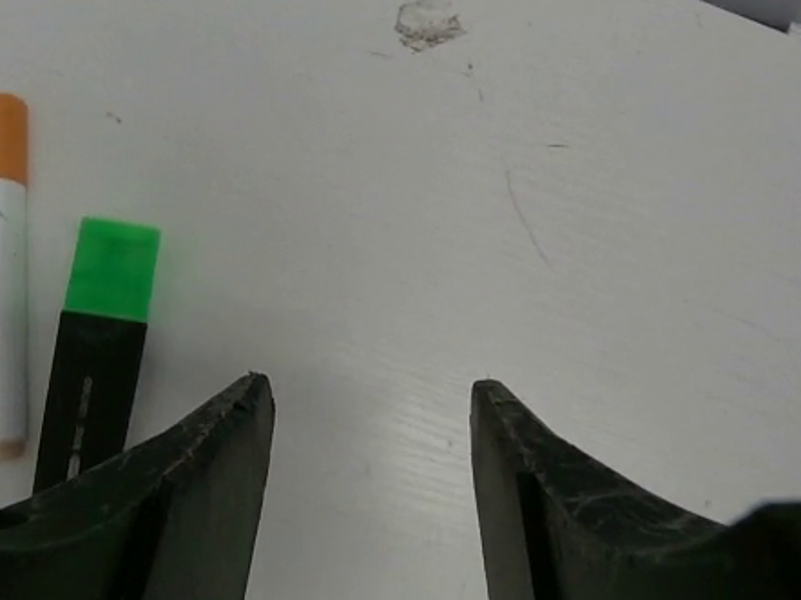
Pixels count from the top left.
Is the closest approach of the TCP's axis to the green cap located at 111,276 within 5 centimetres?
Nope
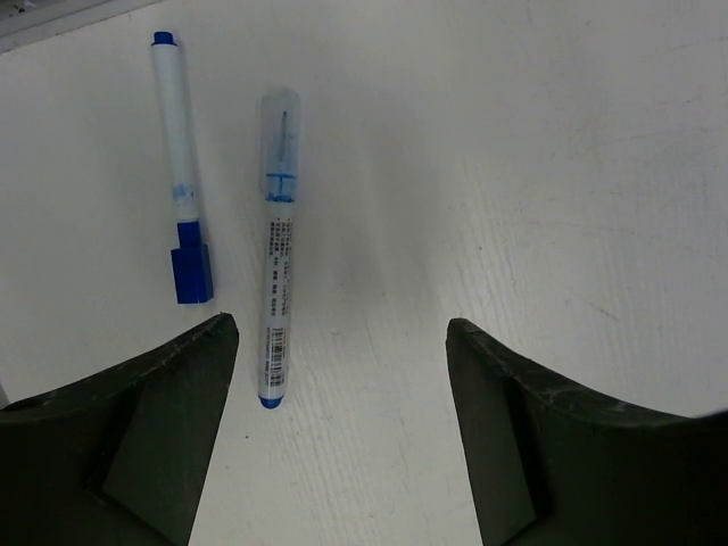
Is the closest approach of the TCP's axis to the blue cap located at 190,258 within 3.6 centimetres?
Nope
